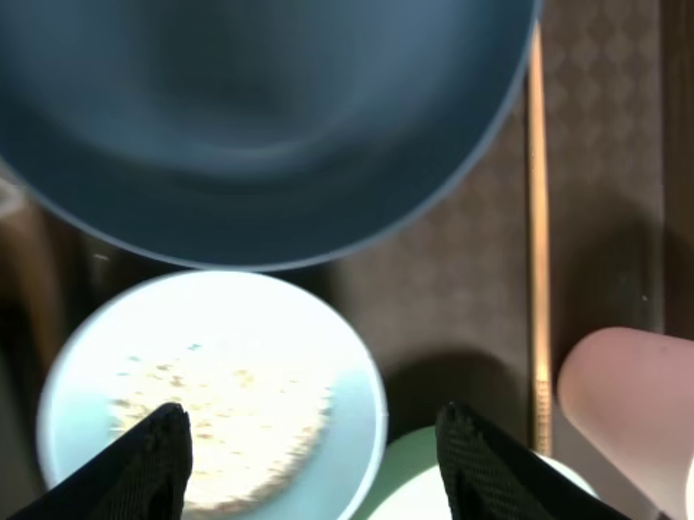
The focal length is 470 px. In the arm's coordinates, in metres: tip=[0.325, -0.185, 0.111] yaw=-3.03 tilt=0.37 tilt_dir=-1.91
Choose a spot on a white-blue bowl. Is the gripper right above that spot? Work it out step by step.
White-blue bowl: pixel (224, 311)
Where the gripper would land: (267, 312)
Error right in the image ≈ -0.017 m
Error up in the image ≈ -0.001 m
Image right, in the arm's axes = (cos(yaw), sin(yaw)) = (cos(-3.03), sin(-3.03)) = (-0.994, -0.111)
Image up, in the arm's axes = (-sin(yaw), cos(yaw)) = (0.111, -0.994)
Move = error right × image right + error up × image up = -0.017 × (-0.994, -0.111) + (-0.001) × (0.111, -0.994) = (0.017, 0.003) m
Target = tip + move = (0.325, -0.185) + (0.017, 0.003) = (0.342, -0.182) m
Distance to move = √(0.017² + 0.003²) = 0.017 m
Lined up (within 0.02 m)? 0.017 < 0.02, so yes
